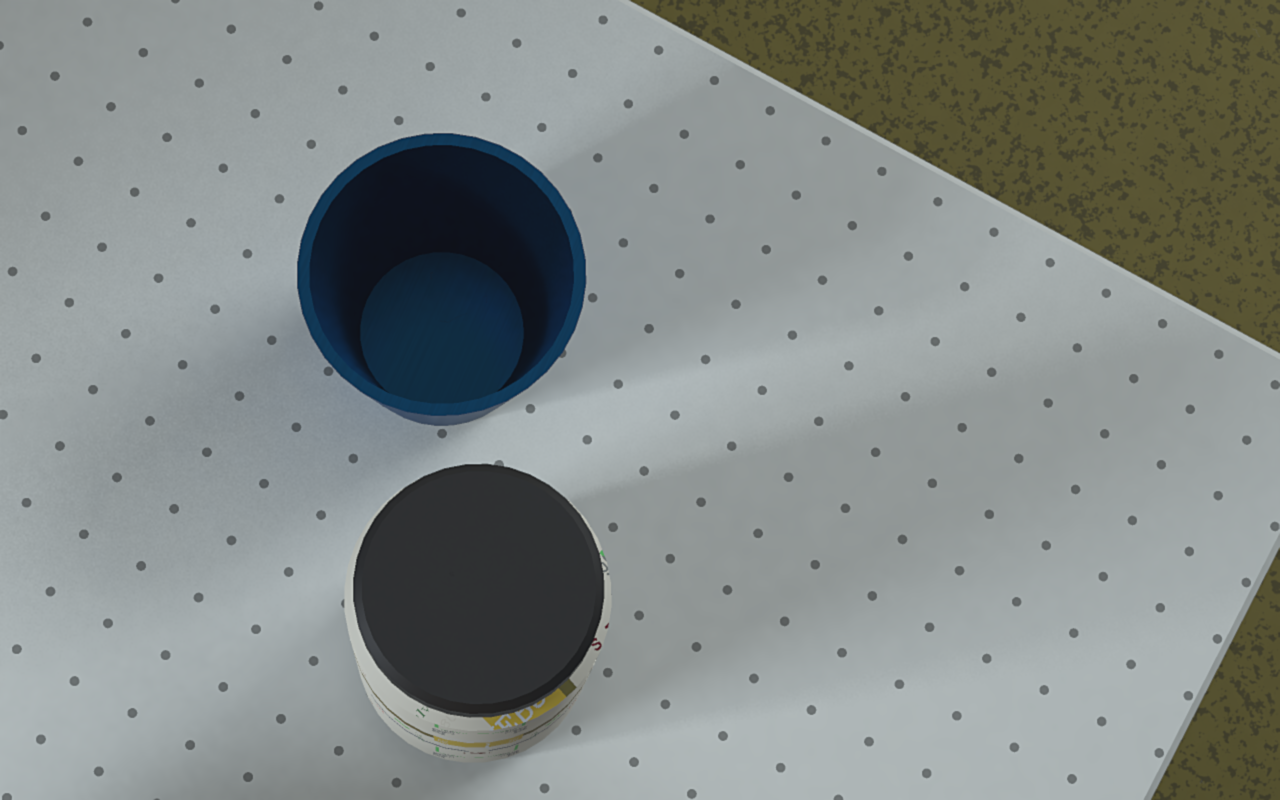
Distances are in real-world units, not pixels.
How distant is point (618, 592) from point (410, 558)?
14.8cm

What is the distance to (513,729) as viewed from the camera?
76.1 centimetres

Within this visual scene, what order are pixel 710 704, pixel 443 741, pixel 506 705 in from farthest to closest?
pixel 710 704 → pixel 443 741 → pixel 506 705

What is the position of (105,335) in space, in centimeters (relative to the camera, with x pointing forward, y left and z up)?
(88.0, 14.0, 1.7)

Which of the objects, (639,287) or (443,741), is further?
(639,287)

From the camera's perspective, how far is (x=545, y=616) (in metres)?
0.73

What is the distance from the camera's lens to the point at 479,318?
0.88 metres

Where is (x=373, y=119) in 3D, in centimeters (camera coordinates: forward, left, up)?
(89.4, 7.1, 7.5)

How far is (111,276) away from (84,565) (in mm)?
77

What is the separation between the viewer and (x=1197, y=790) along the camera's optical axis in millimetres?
1486

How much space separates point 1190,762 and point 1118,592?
62.6 centimetres

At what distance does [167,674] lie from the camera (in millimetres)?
866

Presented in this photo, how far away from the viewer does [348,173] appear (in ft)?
2.66

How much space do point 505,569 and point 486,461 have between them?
145 mm

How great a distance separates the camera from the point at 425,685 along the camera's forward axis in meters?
0.73

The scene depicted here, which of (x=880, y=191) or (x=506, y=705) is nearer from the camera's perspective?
(x=506, y=705)

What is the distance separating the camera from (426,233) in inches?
34.25
